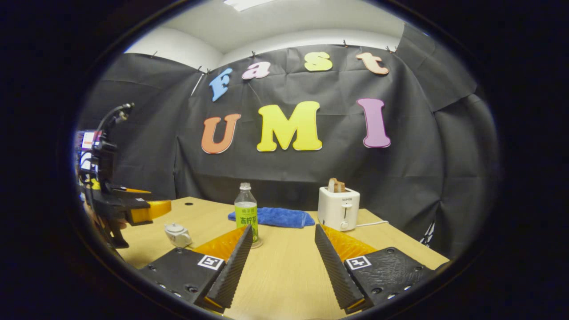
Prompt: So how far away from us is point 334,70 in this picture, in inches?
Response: 28.3

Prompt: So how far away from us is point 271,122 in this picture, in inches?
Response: 31.5

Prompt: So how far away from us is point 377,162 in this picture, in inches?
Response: 23.3

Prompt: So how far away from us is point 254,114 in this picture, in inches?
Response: 33.7

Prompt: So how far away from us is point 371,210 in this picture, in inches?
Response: 23.9

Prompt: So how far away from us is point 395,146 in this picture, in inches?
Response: 21.7

